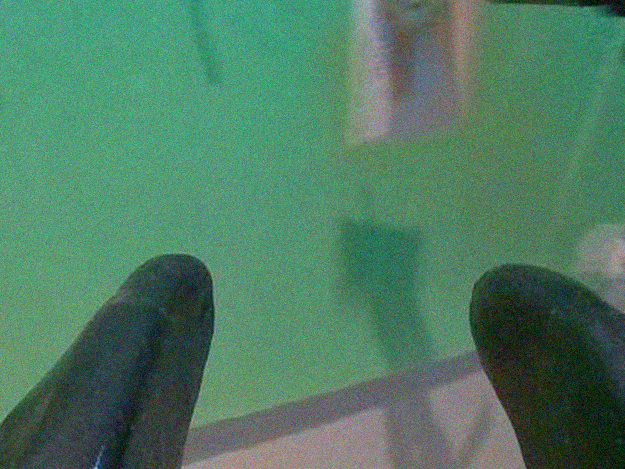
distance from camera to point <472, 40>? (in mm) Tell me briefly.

Estimated at 305 millimetres.

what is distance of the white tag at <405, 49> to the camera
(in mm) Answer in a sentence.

The white tag at <405, 49> sits about 293 millimetres away.

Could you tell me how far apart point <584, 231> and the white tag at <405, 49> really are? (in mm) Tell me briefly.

Approximately 225 millimetres.

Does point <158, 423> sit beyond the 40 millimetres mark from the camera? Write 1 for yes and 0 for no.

1

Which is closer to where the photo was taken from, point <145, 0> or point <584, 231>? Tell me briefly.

Closer: point <145, 0>

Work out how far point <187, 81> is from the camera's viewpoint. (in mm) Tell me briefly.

263 millimetres from the camera.

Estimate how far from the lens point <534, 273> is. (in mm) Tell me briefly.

Around 92 millimetres.

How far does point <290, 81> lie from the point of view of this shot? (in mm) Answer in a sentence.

It's 281 millimetres away.

